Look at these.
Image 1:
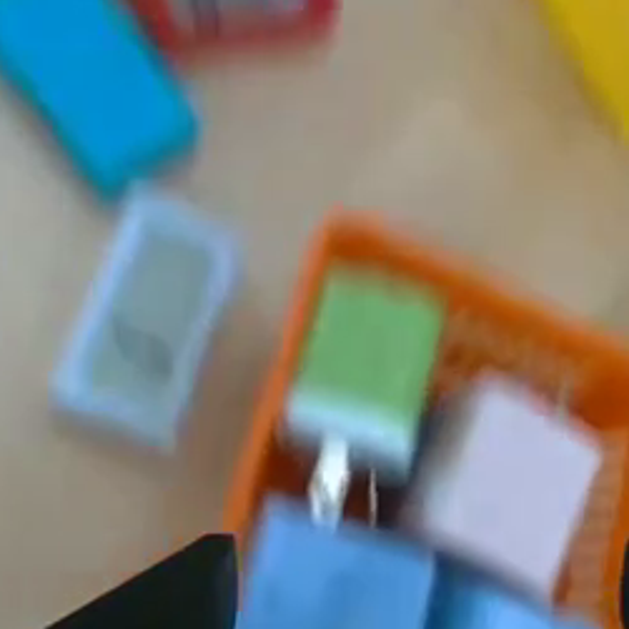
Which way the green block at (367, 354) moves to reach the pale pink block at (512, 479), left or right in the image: right.
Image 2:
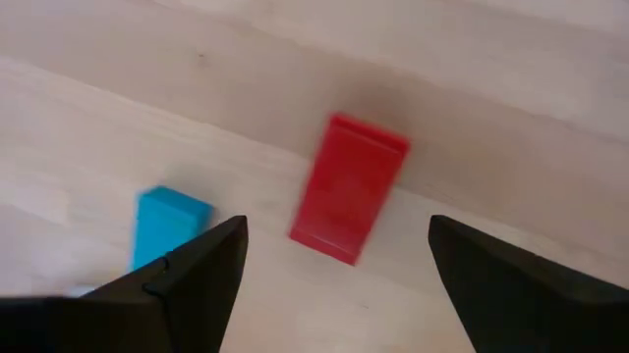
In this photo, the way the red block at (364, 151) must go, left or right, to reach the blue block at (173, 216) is left.
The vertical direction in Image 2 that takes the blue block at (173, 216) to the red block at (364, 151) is up.
